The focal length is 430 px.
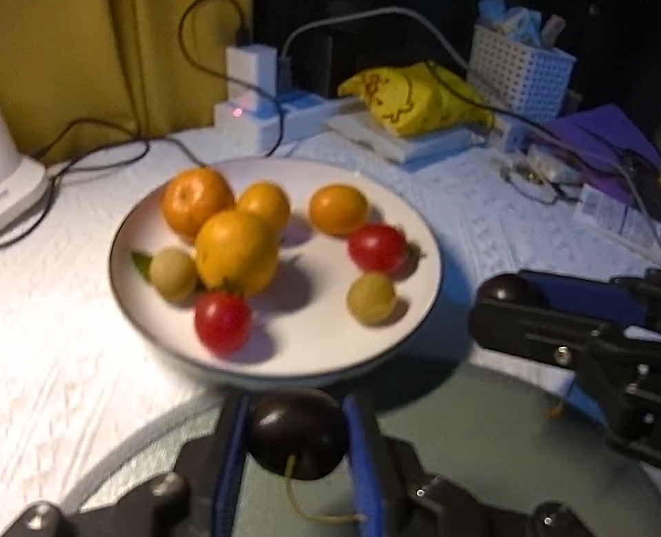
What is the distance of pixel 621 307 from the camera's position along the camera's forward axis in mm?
131

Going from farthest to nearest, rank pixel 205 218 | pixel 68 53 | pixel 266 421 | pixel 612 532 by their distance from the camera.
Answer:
1. pixel 68 53
2. pixel 205 218
3. pixel 612 532
4. pixel 266 421

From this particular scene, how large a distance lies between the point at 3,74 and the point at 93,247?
0.605ft

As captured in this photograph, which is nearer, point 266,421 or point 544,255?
point 266,421

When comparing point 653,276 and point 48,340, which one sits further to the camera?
point 48,340

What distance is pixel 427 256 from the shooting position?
229 mm

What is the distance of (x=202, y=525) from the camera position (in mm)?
65

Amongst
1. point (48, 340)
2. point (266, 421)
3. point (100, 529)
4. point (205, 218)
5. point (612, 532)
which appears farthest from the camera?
point (205, 218)

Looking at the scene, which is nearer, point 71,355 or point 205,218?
point 71,355

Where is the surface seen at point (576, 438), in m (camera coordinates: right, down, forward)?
(0.127, 0.082, 0.175)

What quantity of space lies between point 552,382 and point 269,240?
16.9 cm

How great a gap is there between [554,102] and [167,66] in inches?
16.87

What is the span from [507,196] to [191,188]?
0.26m

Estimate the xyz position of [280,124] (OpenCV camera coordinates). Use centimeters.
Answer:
(-4.1, -12.4, 34.6)

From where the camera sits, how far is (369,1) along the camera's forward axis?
438 millimetres

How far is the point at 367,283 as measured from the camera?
20.6cm

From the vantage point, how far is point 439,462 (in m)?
0.16

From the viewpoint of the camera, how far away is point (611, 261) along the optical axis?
0.29 metres

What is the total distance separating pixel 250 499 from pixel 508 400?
0.13 metres

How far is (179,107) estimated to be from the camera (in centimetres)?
36.1

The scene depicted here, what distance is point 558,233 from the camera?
312 mm

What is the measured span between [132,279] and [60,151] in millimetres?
219

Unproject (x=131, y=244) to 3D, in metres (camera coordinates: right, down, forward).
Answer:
(-0.109, -0.015, 0.215)
